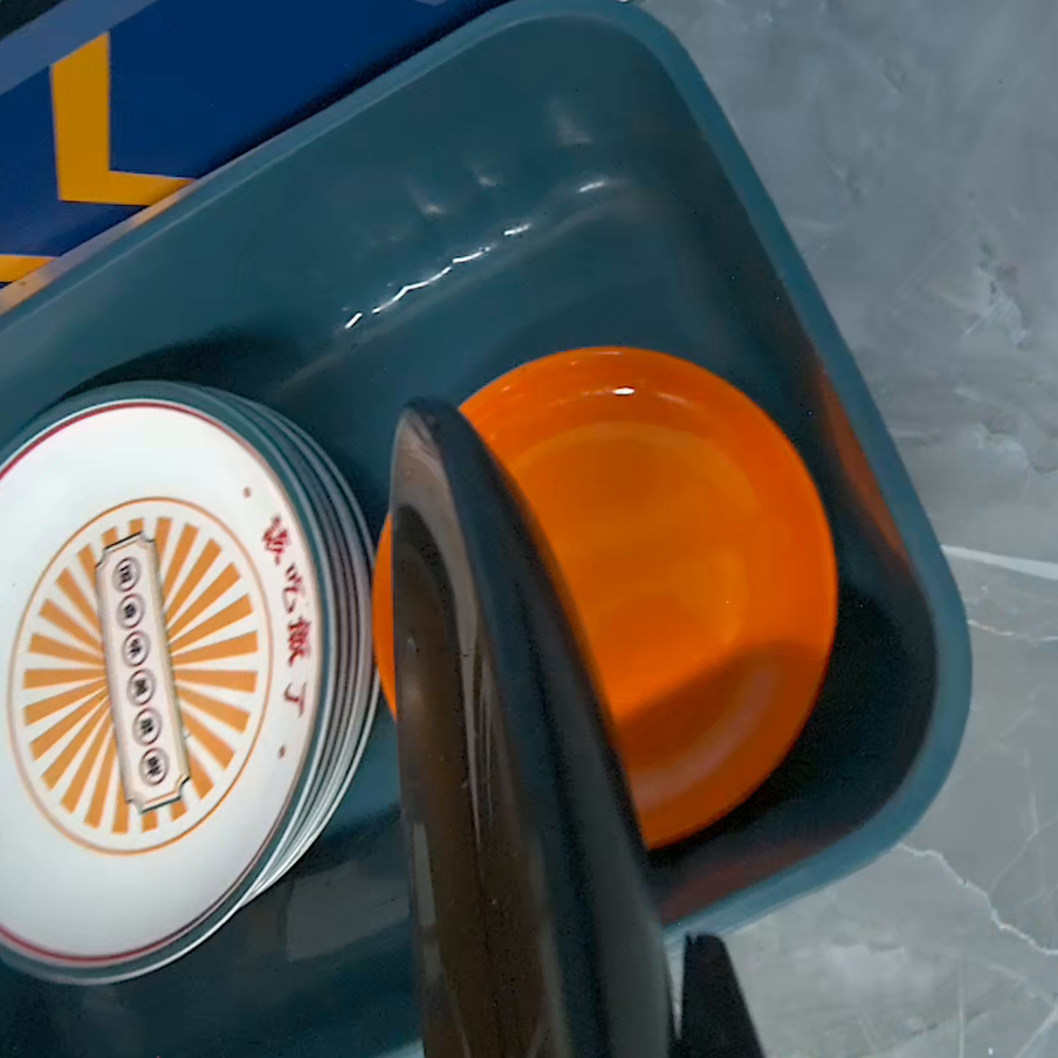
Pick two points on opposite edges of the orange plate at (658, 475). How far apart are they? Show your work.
Real span ≈ 13.7 cm
Edge pixels: (595, 347), (774, 767)
Span in pixels = √((774 - 595)² + (767 - 347)²) = 457 px
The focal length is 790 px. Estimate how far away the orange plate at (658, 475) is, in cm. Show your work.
Depth = focal length × real span / span in pixels = 790 × 13.7 / 457 = 23.7 cm
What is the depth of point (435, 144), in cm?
25.8
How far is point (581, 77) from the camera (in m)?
0.247
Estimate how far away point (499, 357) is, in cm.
29.7
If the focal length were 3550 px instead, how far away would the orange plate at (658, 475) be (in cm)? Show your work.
Depth = focal length × real span / span in pixels = 3550 × 13.7 / 457 = 106.4 cm
